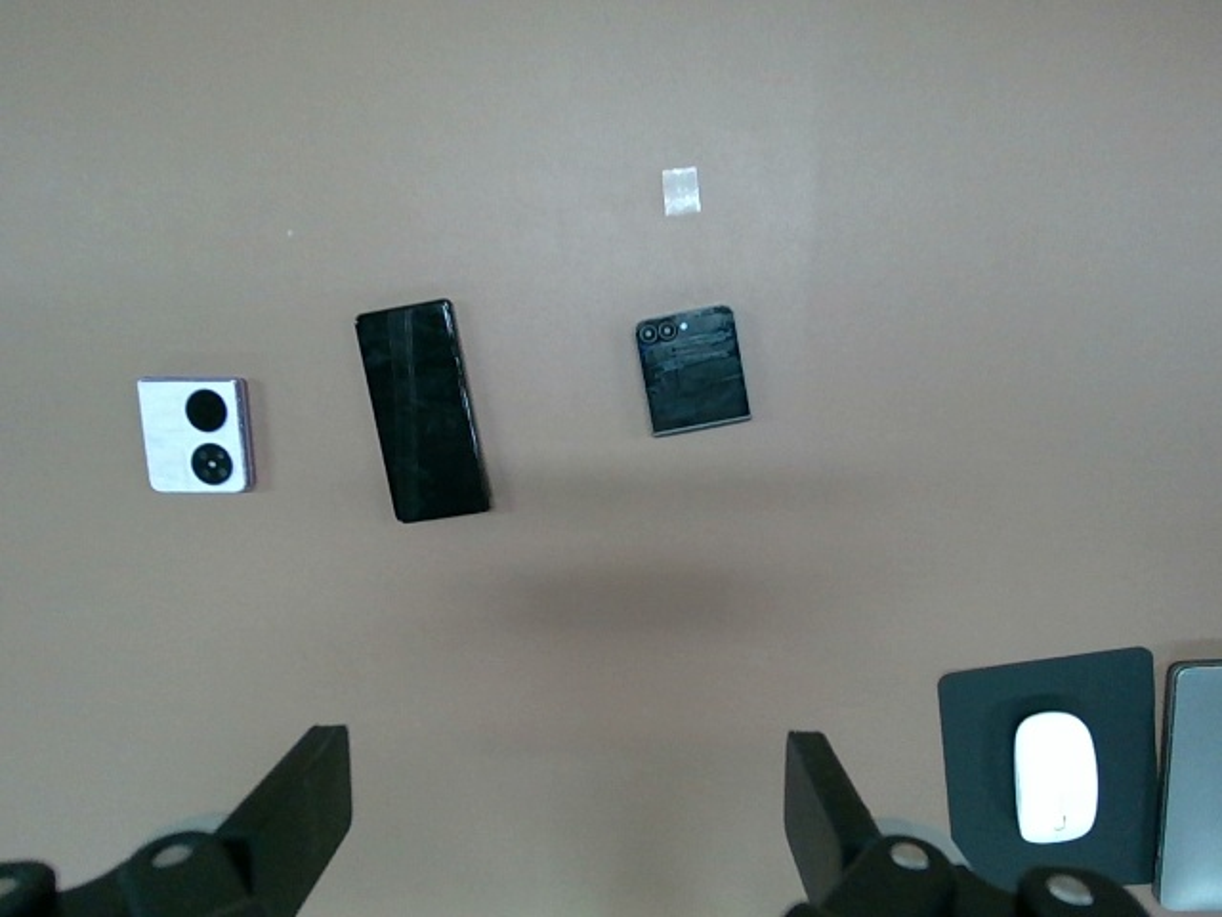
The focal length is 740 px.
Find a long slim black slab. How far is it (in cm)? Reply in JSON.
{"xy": [422, 409], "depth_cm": 53.8}
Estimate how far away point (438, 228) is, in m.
0.52
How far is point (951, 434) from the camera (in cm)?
53.3
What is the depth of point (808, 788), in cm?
13.0
